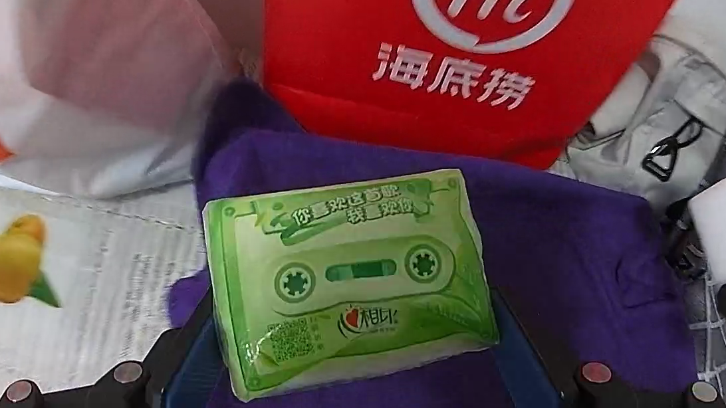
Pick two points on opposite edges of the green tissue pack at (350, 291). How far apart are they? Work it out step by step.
Actual size: about 4.7 cm
Opposite edges: (331, 186), (366, 376)
Size in pixels = sqrt((366 - 331)^2 + (376 - 186)^2) = 193 px
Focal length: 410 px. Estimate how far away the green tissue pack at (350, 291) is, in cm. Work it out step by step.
Distance = focal length * actual size / size in pixels = 410 * 4.7 / 193 = 10.0 cm
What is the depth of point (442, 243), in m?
0.097
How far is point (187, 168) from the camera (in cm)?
24.0
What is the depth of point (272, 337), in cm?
8.6
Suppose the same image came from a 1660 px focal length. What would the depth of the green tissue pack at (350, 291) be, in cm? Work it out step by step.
Distance = focal length * actual size / size in pixels = 1660 * 4.7 / 193 = 40.4 cm
